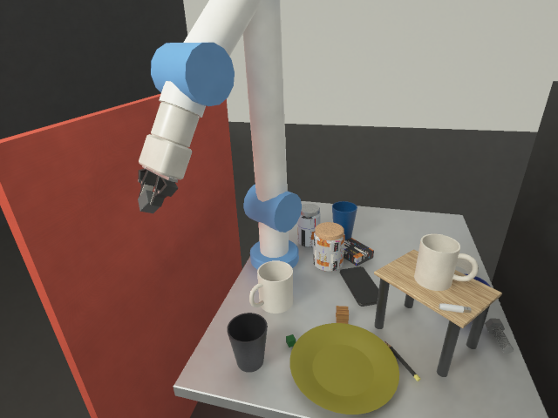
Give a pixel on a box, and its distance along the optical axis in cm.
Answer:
[357, 252], 100.4 cm

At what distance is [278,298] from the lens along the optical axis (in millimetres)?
810

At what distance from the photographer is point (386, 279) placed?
0.70 meters

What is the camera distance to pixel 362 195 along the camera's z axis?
2.86m

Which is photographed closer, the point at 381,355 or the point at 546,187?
the point at 381,355

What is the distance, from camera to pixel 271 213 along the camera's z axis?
882 millimetres

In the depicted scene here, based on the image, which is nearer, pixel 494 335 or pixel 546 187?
pixel 494 335

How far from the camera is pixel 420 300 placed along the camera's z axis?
0.65 metres

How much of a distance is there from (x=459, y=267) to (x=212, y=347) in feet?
2.27

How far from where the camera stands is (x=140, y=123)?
32.68 inches

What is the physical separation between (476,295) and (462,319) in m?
0.08

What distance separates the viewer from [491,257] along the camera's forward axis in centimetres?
204.5

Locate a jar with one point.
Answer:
(329, 246)

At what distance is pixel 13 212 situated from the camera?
1.807 feet

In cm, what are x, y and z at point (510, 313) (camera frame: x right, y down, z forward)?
(75.7, 34.4, 114.8)

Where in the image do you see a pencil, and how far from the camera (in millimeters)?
[404, 363], 688 millimeters

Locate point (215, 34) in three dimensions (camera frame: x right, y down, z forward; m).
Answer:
(-0.114, -0.315, 0.632)

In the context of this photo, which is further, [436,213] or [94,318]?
[436,213]

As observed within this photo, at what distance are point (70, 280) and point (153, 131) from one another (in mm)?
328

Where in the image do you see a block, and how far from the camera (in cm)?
(146, 202), 65.7 cm

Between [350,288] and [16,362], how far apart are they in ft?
4.83
